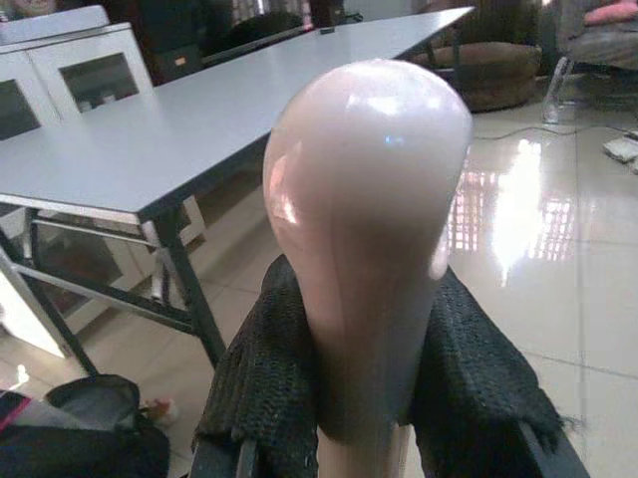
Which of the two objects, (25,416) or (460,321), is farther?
(25,416)

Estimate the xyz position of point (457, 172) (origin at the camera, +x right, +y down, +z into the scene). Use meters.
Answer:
(0.022, -0.011, 0.065)

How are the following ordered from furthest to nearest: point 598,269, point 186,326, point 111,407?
point 598,269, point 111,407, point 186,326

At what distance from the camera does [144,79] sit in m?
1.25

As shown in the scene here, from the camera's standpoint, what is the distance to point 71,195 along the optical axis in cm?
47.5

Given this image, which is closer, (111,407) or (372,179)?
(372,179)

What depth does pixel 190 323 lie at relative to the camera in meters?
0.56

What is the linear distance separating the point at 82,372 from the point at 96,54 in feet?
2.89

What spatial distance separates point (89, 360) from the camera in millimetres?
966

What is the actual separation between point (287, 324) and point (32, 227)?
0.95 meters

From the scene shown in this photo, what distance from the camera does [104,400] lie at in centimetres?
82.3

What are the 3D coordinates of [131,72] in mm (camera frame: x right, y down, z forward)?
(-574, -507, 1211)

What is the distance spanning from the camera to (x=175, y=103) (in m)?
0.84

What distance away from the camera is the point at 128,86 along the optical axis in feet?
4.00

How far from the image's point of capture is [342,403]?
0.226 feet

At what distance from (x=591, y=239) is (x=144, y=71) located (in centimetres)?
143.5

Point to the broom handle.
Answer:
[363, 248]

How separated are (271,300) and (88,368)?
42.90 inches
